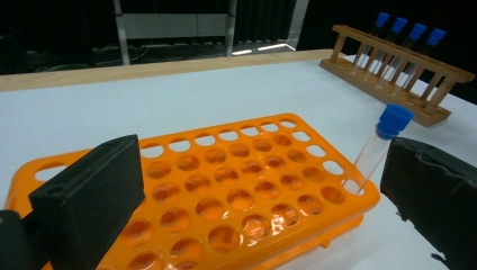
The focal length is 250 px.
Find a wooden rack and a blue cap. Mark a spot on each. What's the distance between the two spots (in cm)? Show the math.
Wooden rack: at (431, 115), depth ≈ 38.3 cm
Blue cap: at (396, 117), depth ≈ 14.8 cm
Difference in the image plane ≈ 21.0 cm
Depth difference = 38.3 - 14.8 = 23.5 cm
Distance = √(difference in the image plane² + depth difference²) = √(21.0² + 23.5²) = 31.5 cm
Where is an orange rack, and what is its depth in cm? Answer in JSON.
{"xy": [248, 204], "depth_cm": 16.9}
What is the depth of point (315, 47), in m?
1.42
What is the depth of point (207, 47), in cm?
224.2
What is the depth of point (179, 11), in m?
1.89
